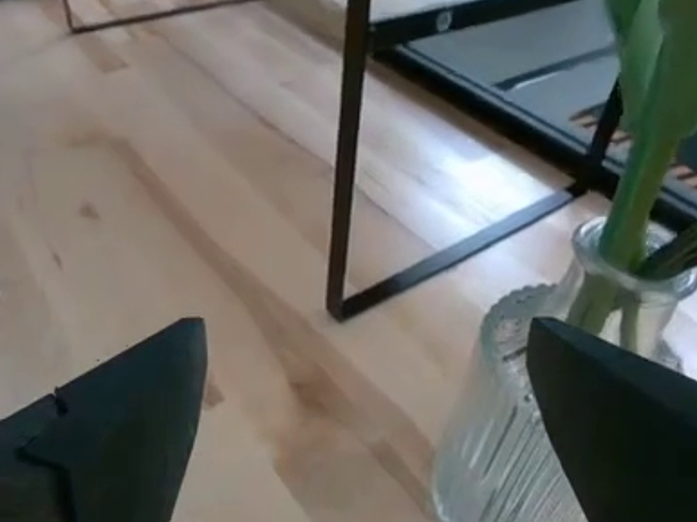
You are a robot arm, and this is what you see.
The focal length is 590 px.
> If the end effector should aim straight at the vase, what in-plane move is needed, in cm? Number only. Use signs: + is right and up.
+4.7, -8.8
> Is the gripper going to be short of the vase even after moving 3 cm in the direction it points? Answer yes or no.
yes
